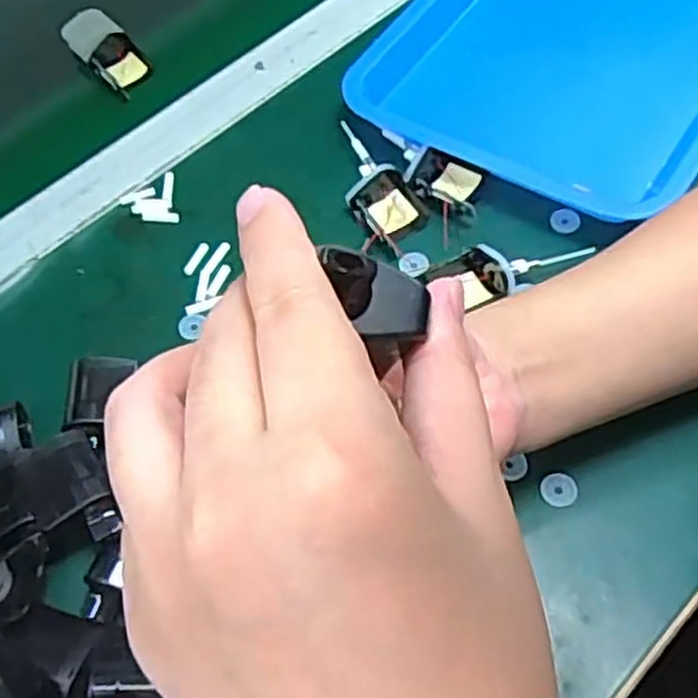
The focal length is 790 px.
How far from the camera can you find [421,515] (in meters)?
0.149

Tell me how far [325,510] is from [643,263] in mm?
269

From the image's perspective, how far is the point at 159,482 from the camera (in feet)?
0.552

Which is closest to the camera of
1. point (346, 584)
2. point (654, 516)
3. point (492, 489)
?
point (346, 584)

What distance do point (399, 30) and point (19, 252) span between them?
11.67 inches

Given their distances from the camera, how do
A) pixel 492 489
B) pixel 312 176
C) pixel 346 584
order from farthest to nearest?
pixel 312 176
pixel 492 489
pixel 346 584

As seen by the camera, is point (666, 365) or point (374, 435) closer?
point (374, 435)

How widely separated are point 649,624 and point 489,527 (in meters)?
0.231

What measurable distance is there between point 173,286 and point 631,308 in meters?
0.262

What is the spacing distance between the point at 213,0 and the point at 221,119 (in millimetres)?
710

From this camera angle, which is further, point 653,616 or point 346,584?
point 653,616

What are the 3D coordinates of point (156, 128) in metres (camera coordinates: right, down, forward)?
(-0.132, -0.151, 0.541)

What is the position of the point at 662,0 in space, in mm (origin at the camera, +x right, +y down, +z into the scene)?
(226, -252, 589)

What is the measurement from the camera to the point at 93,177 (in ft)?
1.707

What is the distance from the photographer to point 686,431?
40.9 cm

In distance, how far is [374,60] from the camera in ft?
1.769

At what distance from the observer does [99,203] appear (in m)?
0.514

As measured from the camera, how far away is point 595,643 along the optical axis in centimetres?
35.1

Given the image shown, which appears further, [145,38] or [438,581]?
[145,38]

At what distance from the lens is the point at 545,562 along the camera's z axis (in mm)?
375

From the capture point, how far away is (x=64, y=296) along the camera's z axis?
470mm

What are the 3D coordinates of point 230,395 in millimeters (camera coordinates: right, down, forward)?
(-25, 10, 166)

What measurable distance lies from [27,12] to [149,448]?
92.1cm
